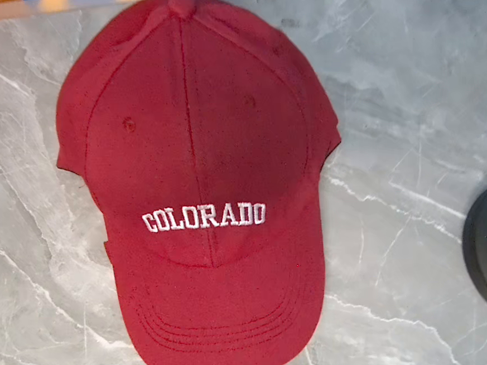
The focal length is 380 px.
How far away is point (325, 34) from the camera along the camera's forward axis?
0.36 metres

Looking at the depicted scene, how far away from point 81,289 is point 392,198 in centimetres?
26.5

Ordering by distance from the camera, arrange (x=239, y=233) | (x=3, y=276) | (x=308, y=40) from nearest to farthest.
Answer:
1. (x=239, y=233)
2. (x=3, y=276)
3. (x=308, y=40)

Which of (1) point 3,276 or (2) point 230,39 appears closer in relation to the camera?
(2) point 230,39

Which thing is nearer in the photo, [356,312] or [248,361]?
[248,361]

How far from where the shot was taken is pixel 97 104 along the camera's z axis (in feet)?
0.78

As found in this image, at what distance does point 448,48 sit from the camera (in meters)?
0.35

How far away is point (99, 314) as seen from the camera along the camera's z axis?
295 mm

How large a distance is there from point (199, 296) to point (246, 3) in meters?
0.26

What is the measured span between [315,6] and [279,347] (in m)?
0.29

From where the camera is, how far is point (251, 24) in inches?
10.03

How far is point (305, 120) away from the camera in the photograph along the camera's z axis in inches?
9.98

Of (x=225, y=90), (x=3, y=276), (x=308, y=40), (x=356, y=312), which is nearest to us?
(x=225, y=90)

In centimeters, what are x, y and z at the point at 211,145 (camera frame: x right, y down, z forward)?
(-1.8, -1.9, 22.0)

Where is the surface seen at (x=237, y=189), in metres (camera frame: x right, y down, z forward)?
(-0.004, 0.005, 0.233)

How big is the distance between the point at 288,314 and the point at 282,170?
0.316 feet

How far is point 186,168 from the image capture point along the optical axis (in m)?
0.22

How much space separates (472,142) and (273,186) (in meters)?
0.19

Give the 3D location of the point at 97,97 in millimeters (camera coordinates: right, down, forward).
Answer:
(-87, -46, 238)

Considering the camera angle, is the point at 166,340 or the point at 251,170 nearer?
the point at 251,170

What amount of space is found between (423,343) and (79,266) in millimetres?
281

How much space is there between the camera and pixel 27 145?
1.150 feet

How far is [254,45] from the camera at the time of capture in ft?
0.80
